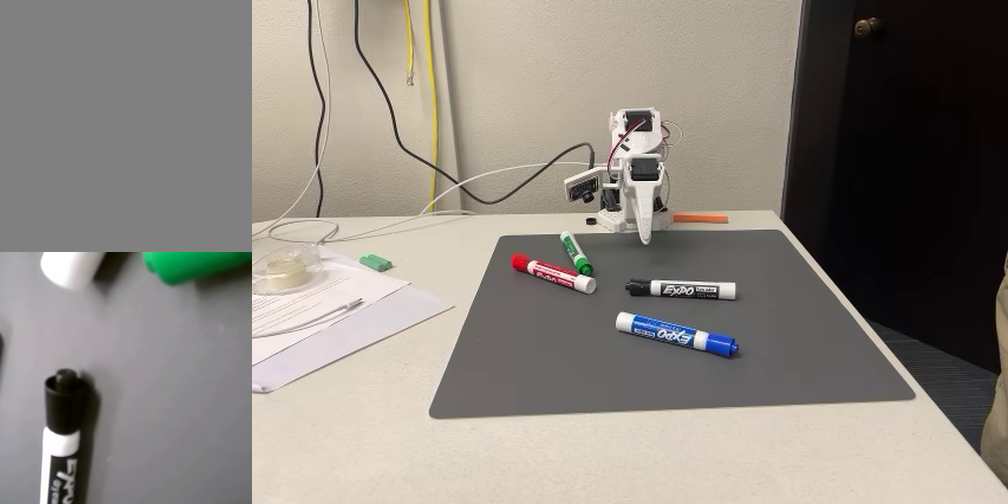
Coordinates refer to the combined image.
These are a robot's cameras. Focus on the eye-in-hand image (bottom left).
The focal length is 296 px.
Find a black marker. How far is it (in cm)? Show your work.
Position in the image: (62, 468)
Edges: (42, 464), (77, 465)
Size in the image = √((77 - 42)² + (465 - 464)²) = 35 px
Actual size ≈ 1.7 cm
Depth = focal length × actual size / size in the image = 296 × 1.7 / 35 = 14.4 cm
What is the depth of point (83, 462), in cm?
14.7
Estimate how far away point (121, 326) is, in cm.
10.2
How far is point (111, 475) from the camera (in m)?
0.134
